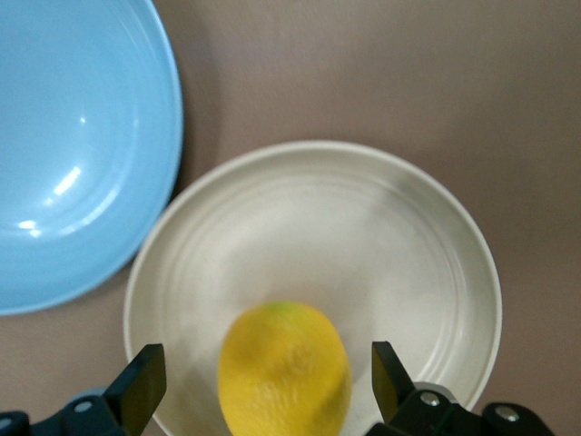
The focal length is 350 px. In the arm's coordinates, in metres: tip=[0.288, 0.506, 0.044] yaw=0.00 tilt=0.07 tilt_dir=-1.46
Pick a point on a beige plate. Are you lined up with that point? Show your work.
Beige plate: at (363, 227)
Going straight down, the gripper lands at: (269, 347)
Error right in the image ≈ 0.047 m
Error up in the image ≈ 0.052 m
Image right, in the arm's axes = (cos(yaw), sin(yaw)) = (cos(0.00), sin(0.00)) = (1.000, 0.000)
Image up, in the arm's axes = (-sin(yaw), cos(yaw)) = (0.000, 1.000)
Move = error right × image right + error up × image up = 0.047 × (1.000, 0.000) + 0.052 × (0.000, 1.000) = (0.047, 0.052) m
Target = tip + move = (0.288, 0.506) + (0.047, 0.052) = (0.335, 0.558) m
Length of the move = √(0.047² + 0.052²) = 0.070 m
Lined up (within 0.02 m)? 0.070 ≥ 0.02, so no
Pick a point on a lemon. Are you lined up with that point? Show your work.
Lemon: at (284, 367)
Going straight down, the gripper lands at: (269, 347)
Error right in the image ≈ 0.007 m
Error up in the image ≈ 0.002 m
Image right, in the arm's axes = (cos(yaw), sin(yaw)) = (cos(0.00), sin(0.00)) = (1.000, 0.000)
Image up, in the arm's axes = (-sin(yaw), cos(yaw)) = (0.000, 1.000)
Move = error right × image right + error up × image up = 0.007 × (1.000, 0.000) + 0.002 × (0.000, 1.000) = (0.007, 0.002) m
Target = tip + move = (0.288, 0.506) + (0.007, 0.002) = (0.295, 0.508) m
Length of the move = √(0.007² + 0.002²) = 0.007 m
Lined up (within 0.02 m)? 0.007 < 0.02, so yes
